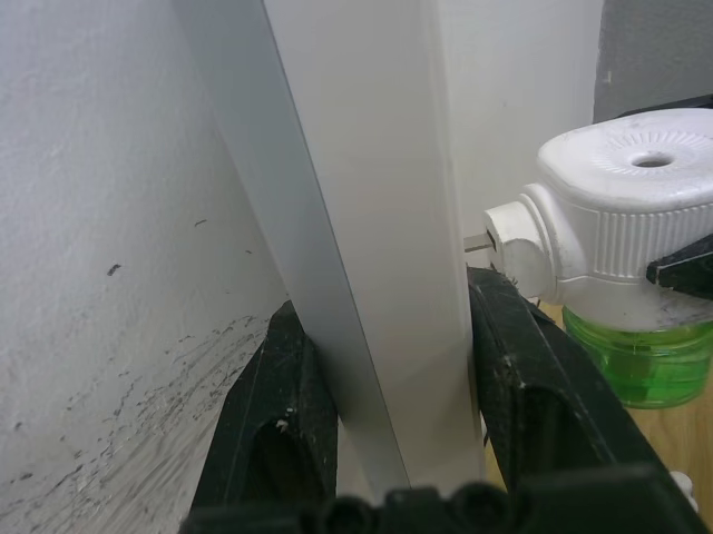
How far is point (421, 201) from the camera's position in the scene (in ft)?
0.20

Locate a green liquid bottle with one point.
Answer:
(641, 355)

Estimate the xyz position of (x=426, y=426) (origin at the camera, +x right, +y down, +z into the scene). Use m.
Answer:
(0.012, 0.029, 0.079)

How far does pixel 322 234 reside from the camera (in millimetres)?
61

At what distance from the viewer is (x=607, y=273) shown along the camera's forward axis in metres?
0.10

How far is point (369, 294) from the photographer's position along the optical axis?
0.06 metres

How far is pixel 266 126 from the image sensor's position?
0.06m

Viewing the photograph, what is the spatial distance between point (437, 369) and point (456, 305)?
0.01m

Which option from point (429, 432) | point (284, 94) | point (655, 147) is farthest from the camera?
point (655, 147)

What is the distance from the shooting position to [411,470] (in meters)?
0.08

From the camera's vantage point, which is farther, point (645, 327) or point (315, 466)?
point (645, 327)

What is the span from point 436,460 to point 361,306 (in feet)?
0.13

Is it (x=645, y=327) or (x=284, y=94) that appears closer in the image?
(x=284, y=94)

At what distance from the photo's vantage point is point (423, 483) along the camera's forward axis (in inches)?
3.38

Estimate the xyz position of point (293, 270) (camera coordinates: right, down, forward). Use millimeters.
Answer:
(-10, 0, 66)

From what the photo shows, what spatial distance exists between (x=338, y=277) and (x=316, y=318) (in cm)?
1.0

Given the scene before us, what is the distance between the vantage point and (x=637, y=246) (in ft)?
0.32
